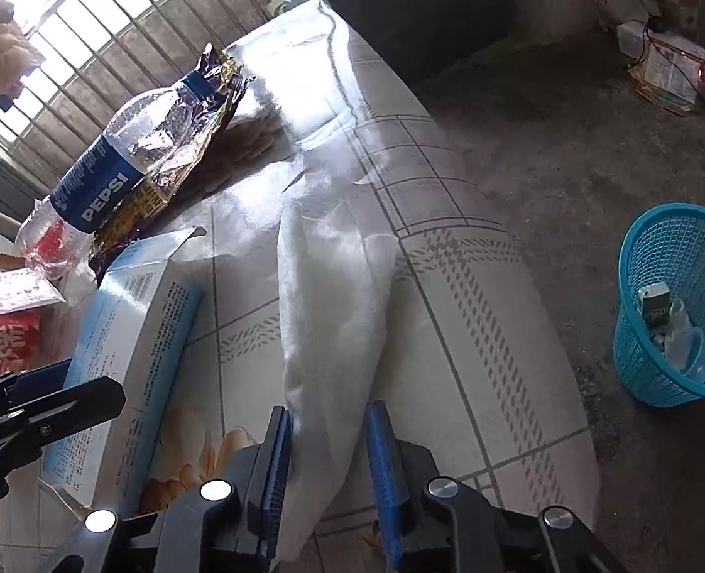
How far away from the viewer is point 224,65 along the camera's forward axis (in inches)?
12.24

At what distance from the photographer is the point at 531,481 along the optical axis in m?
0.10

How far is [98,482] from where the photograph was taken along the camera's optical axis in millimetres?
128

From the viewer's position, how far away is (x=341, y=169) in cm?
20.9

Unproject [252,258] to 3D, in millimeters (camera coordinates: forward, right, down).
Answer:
(200, -52, -15)

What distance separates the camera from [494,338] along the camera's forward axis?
0.13 meters

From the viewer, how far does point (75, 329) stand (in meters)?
0.25

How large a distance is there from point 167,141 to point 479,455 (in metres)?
0.38

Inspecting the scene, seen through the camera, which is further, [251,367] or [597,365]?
[597,365]

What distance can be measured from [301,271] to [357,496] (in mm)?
83

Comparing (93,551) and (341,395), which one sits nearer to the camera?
(93,551)

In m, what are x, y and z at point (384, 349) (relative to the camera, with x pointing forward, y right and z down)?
(0.144, 0.012, 0.023)

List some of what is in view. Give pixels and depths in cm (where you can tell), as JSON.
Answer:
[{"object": "white tissue", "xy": [335, 310], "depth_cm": 13.8}, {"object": "blue mesh basket", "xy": [700, 322]}]

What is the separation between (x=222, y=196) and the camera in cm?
24.5

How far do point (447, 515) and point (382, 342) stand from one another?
3.05 inches

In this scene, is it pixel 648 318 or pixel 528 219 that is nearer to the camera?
pixel 648 318

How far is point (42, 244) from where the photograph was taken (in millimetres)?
313

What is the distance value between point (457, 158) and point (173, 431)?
0.21 metres
